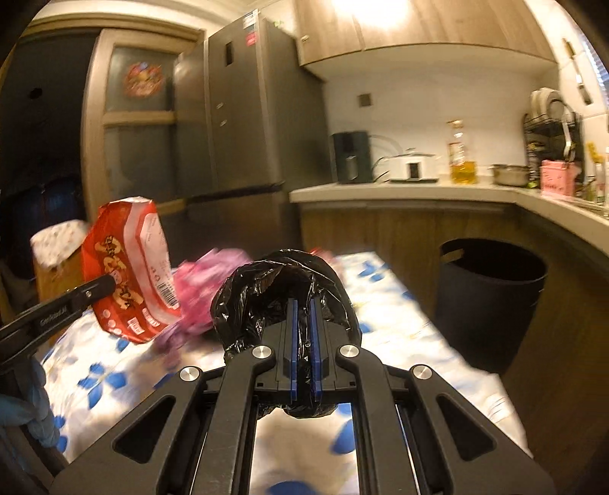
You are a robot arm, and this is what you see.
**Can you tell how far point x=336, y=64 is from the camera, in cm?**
103.0

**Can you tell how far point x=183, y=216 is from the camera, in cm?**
137.0

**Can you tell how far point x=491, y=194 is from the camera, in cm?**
64.4

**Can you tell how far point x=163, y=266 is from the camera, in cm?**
21.7

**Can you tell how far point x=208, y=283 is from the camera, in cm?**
27.4

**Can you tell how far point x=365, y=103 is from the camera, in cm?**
124.8

